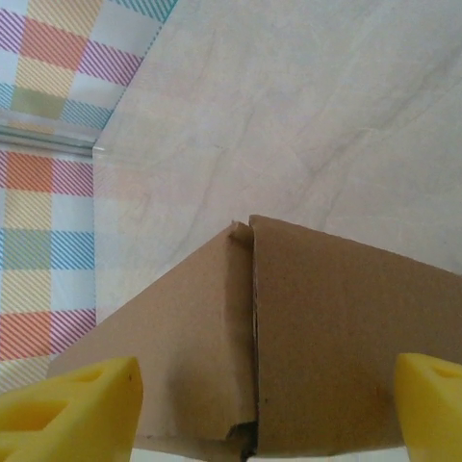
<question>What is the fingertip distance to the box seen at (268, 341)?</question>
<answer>1.6 centimeters.</answer>
